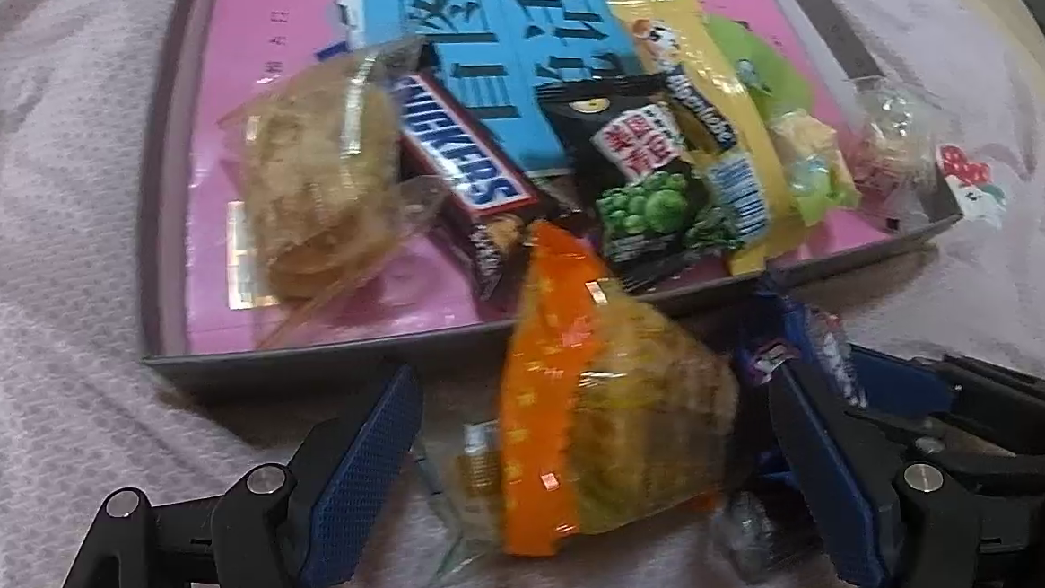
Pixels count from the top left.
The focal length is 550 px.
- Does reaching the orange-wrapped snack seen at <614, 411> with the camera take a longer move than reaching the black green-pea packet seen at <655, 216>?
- No
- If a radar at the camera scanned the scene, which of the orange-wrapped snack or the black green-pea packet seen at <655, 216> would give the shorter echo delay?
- The orange-wrapped snack
